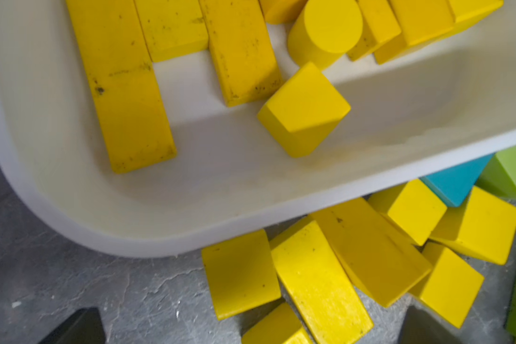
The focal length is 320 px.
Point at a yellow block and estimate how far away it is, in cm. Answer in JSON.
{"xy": [133, 119], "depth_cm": 14.6}
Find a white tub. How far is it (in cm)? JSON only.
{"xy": [496, 86], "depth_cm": 16.5}
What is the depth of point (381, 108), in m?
0.180
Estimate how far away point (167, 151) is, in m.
0.148
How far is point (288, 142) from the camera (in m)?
0.156
